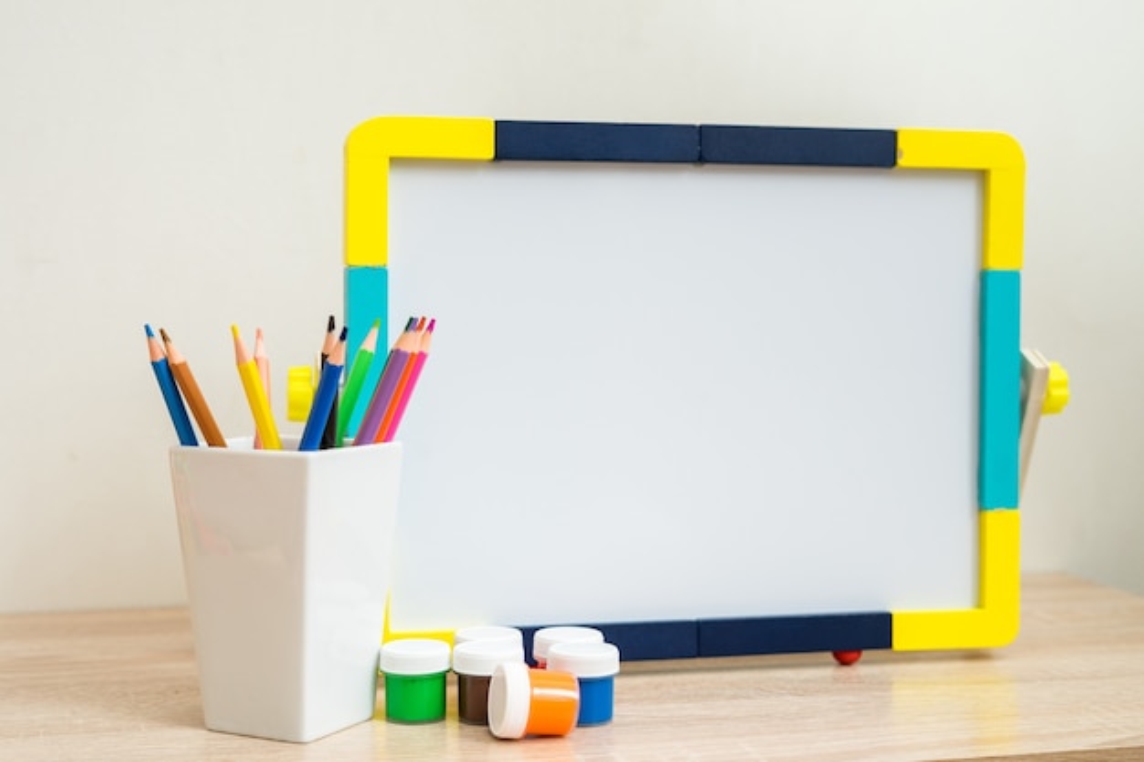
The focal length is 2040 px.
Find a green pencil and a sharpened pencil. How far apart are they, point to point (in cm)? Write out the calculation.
Green pencil: at (357, 381), depth ≈ 88.0 cm
Sharpened pencil: at (333, 410), depth ≈ 86.8 cm
Gap in the image plane ≈ 1.5 cm
Depth gap = 88.0 - 86.8 = 1.2 cm
Straight-line distance = √(gap in the image plane² + depth gap²) = √(1.5² + 1.2²) = 1.9 cm
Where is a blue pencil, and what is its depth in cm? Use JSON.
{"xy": [170, 390], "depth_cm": 86.6}
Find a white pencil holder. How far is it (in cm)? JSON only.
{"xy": [287, 582], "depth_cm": 84.0}
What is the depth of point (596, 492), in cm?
95.8
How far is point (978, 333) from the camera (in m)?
0.998
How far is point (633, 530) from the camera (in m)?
0.961
